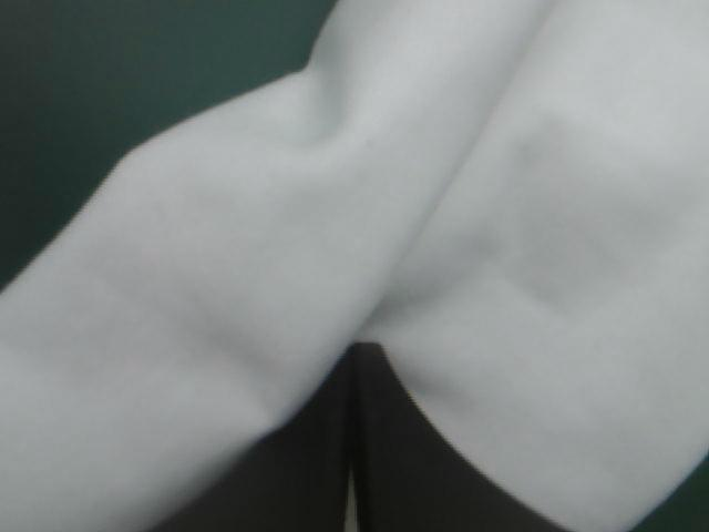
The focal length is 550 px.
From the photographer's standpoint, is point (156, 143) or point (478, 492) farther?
point (156, 143)

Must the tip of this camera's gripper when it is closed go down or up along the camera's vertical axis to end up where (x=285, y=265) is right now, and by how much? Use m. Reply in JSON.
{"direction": "up", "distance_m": 0.026}

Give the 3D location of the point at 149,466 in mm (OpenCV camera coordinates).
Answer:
(-38, 43, 104)

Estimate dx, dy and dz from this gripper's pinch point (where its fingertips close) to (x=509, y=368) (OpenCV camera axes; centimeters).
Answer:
(3.3, -0.3, 0.1)

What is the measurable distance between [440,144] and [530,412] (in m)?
0.06

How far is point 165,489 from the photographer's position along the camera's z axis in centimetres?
10.5

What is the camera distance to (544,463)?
123 mm

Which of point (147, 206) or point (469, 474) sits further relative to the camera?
point (147, 206)

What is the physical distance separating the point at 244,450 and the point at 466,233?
0.06 m

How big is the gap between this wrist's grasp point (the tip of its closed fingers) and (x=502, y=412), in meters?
0.03

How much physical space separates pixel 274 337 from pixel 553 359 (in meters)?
0.06

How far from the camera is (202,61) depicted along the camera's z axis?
0.11 metres

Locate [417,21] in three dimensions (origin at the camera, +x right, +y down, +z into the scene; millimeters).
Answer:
(13, -42, 106)

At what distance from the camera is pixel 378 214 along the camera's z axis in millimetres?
109

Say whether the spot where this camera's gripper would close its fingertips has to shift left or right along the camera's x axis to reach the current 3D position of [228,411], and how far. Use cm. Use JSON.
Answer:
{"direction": "left", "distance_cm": 2.5}

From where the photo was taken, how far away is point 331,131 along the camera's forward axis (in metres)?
0.11

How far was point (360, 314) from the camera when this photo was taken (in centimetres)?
11.1

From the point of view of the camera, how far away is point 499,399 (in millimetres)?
121

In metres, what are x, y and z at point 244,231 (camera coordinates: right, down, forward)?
(-0.020, -0.001, 0.105)

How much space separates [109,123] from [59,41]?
1.7cm

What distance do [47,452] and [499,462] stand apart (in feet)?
0.30

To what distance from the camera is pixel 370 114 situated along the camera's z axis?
0.347 feet

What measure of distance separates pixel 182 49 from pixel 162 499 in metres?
0.09

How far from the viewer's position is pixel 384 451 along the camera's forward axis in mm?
76

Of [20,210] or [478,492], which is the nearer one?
[478,492]
